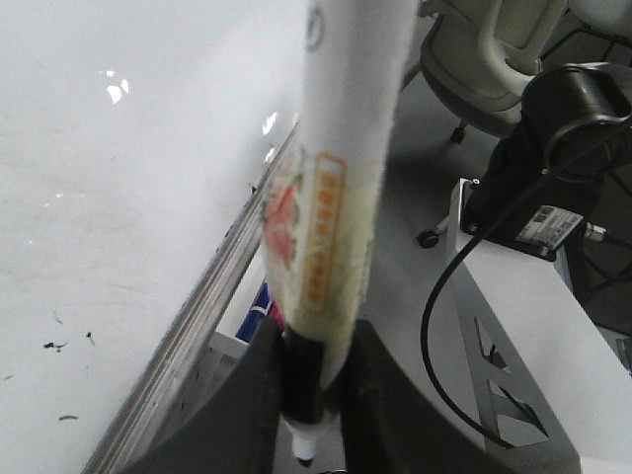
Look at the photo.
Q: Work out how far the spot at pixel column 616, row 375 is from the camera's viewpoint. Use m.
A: The depth is 0.454 m.
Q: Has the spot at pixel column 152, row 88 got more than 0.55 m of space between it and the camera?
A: no
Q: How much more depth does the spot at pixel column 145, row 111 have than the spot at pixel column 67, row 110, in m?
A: Estimated 0.035 m.
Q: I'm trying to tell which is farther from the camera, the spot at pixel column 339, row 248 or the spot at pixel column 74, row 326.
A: Farther: the spot at pixel column 74, row 326
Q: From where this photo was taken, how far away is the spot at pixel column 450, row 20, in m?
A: It's 1.384 m away.
